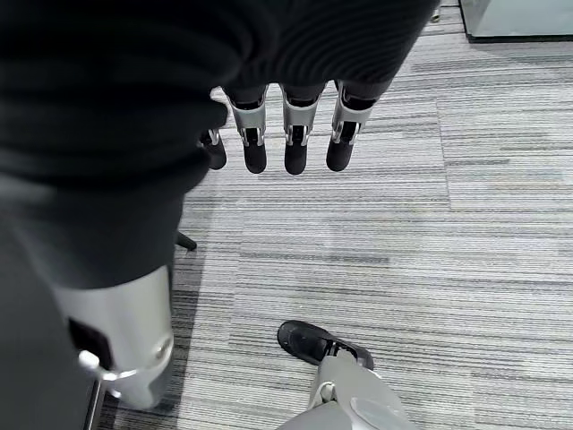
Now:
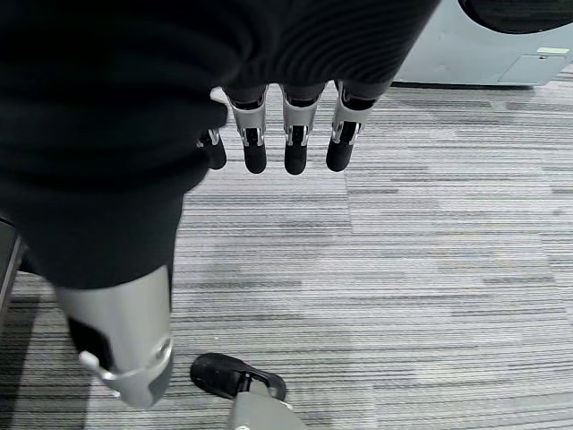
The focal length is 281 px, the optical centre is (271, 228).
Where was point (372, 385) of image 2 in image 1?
[470, 372]
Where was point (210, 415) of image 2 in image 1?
[296, 377]
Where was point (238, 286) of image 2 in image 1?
[321, 259]
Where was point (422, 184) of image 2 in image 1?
[540, 153]
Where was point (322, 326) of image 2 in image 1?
[413, 305]
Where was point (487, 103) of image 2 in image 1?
out of view
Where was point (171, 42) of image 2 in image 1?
on the gripper
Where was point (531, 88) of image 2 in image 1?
out of view
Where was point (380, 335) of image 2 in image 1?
[482, 321]
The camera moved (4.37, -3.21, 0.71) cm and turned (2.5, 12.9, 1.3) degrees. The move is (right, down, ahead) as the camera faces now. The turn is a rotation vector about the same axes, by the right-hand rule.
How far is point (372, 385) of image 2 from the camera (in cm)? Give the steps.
Same point in image 1: (470, 372)
Lens distortion: small
Corrected for the turn = (470, 372) rotated by (-2.5, -12.9, -1.3) degrees = (393, 366)
Parallax in x = 393 - 372 = 21 px
Pixels from centre = 393 - 271 = 122 px
Depth = (focal length · move right - pixels from centre · move ahead) / parallax = (281 · 4.37 - 122 · 0.71) / 21 = (1227.97 - 86.62) / 21 = 1141.35 / 21 = 54.3 cm
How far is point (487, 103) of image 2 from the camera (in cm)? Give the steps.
Same point in image 1: out of view, so can't triangulate
Depth by eye ≈ 81.4 cm
